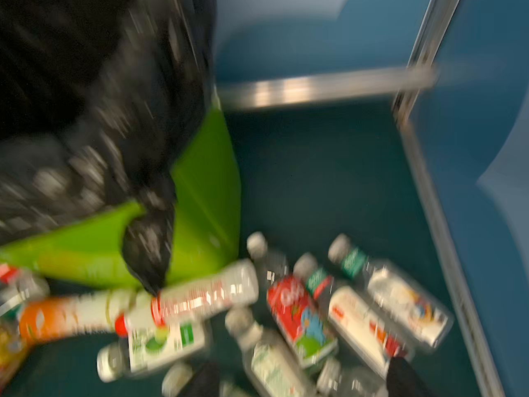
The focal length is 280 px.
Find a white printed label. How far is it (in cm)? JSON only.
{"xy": [272, 371], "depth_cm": 37.3}
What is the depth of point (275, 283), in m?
0.43
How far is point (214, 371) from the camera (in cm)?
9.1
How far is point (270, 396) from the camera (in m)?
0.37
